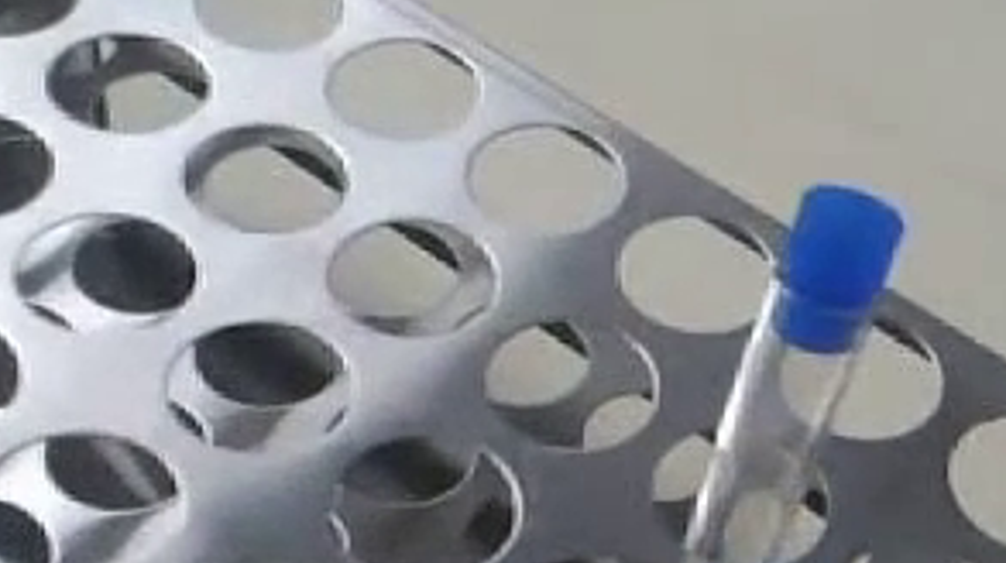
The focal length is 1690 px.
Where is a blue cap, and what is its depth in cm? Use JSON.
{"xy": [839, 252], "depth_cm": 18.0}
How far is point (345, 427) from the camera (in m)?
0.196
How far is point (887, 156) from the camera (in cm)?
38.4
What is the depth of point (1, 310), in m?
0.199
